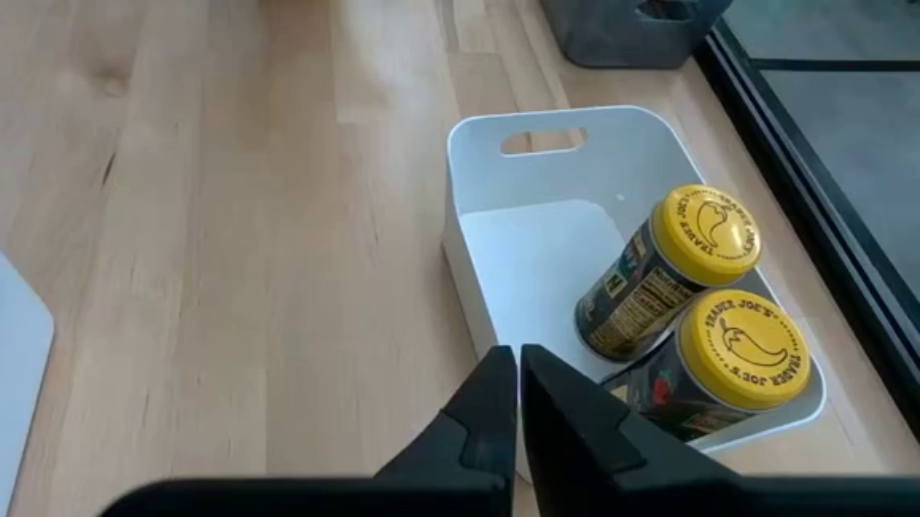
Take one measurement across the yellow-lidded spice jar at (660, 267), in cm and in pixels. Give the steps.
Physical span ≈ 11.2 cm
Edge pixels: (578, 329), (742, 206)
Apparent span = √((742 - 578)² + (329 - 206)²) = 205 px
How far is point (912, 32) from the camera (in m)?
2.416
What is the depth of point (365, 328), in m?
0.298
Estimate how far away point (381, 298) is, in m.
0.310
